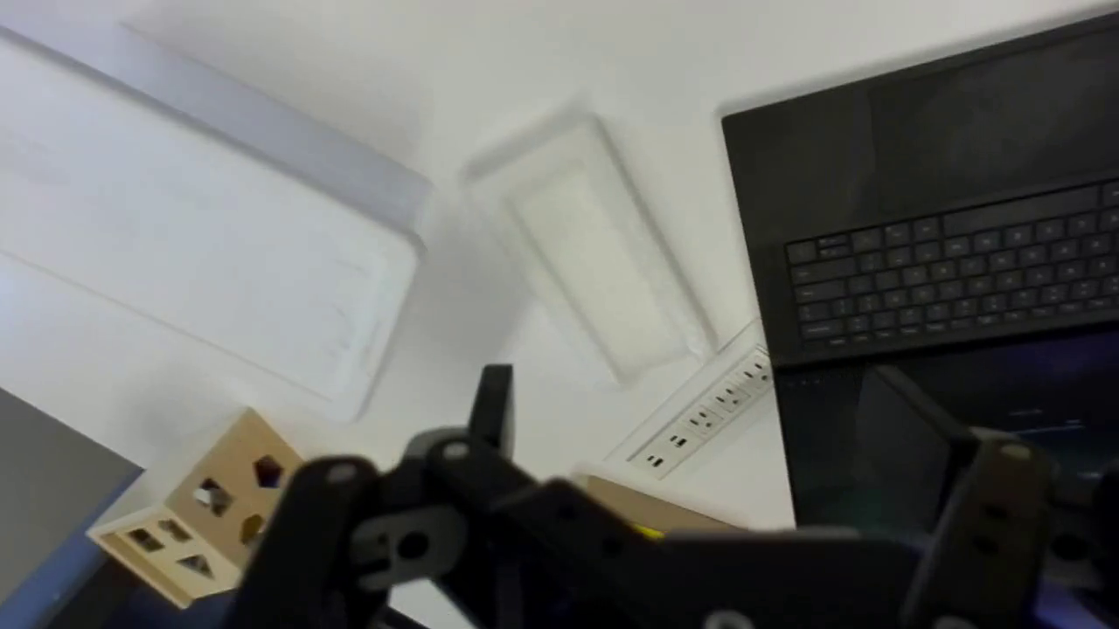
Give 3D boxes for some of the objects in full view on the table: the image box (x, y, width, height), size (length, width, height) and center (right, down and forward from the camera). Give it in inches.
1. white rectangular tray: [465, 112, 247, 271], [9.1, 4.7, 0.8], [1.1, -1.6, 20.9] in

